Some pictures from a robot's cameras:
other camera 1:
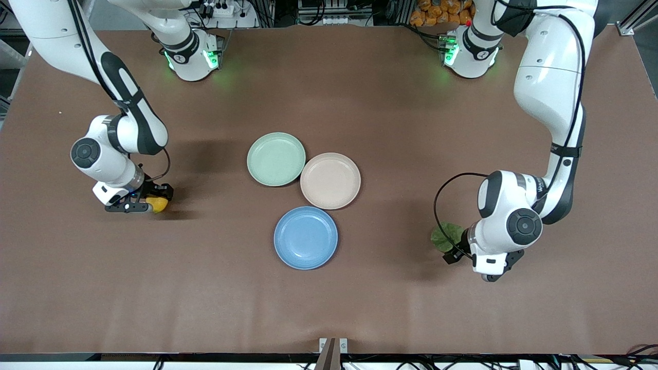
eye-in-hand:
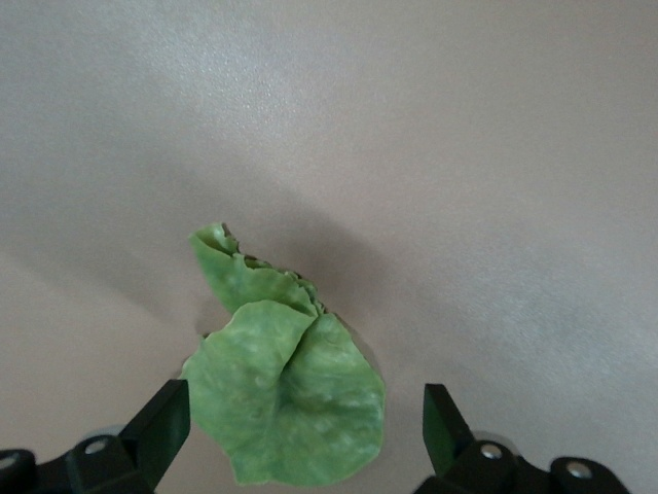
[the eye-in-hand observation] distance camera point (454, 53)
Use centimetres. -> about 17.8 cm
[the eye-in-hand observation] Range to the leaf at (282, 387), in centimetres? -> about 20.4 cm
